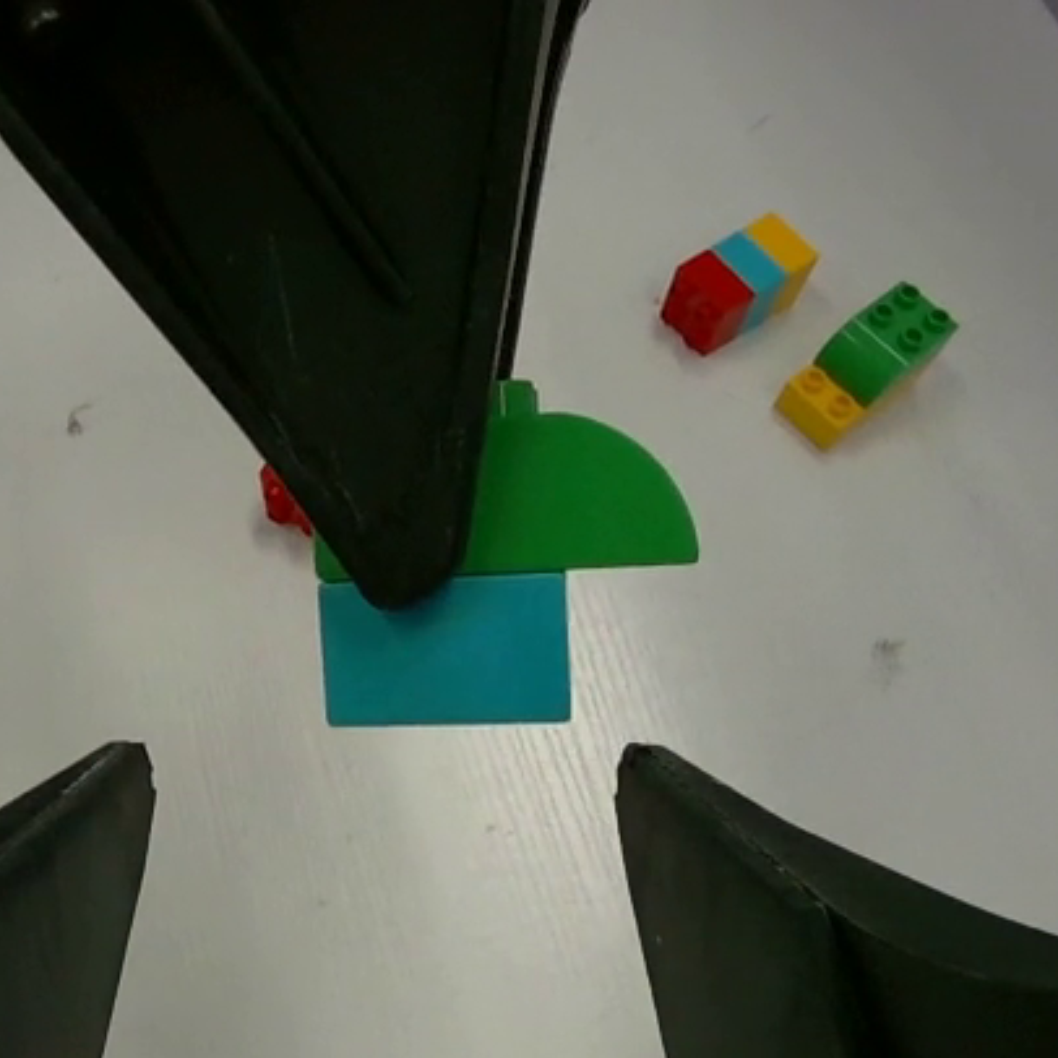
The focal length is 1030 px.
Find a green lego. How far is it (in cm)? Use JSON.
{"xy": [900, 332], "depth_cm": 42.5}
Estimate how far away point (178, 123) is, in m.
0.108
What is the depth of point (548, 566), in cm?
13.0
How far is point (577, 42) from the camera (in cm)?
55.0
